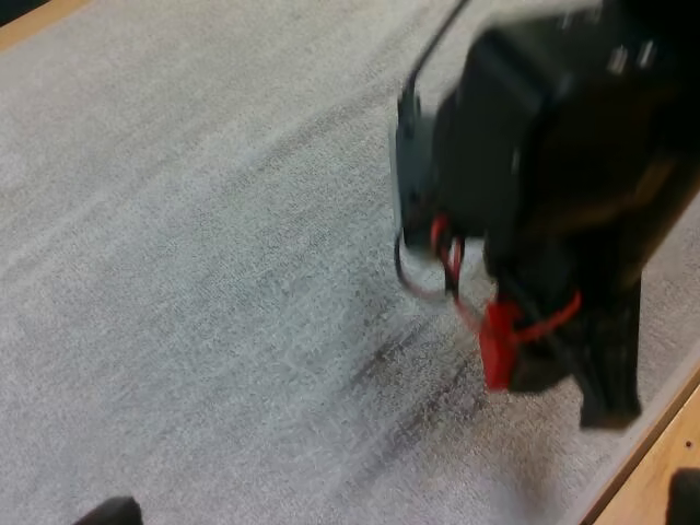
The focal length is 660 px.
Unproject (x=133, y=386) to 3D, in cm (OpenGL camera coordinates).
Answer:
(-14.1, -6.9, -41.1)

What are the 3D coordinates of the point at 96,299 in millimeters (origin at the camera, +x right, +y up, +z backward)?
(-182, -17, -458)

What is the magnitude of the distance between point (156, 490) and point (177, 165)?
0.885 ft

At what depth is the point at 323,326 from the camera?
43.8 cm

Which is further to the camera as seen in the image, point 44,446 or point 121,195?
point 121,195

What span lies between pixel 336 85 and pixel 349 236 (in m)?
0.173

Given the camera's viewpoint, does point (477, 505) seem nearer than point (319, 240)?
Yes

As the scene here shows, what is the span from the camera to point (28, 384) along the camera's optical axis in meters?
0.422

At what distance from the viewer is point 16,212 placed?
52.4 centimetres

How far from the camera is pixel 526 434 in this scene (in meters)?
0.383

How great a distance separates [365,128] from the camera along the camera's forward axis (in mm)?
551

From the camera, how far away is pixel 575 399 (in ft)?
1.294

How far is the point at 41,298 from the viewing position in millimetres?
464

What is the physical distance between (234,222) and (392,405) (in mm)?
192

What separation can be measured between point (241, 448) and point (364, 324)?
110mm

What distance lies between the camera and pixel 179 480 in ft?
1.237

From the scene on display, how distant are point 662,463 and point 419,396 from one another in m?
0.137

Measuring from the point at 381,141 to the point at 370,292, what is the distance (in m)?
0.149

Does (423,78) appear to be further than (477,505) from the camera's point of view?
Yes

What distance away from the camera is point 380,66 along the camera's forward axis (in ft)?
1.960

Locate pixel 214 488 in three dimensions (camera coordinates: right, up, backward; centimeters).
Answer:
(-8.4, -12.0, -37.6)
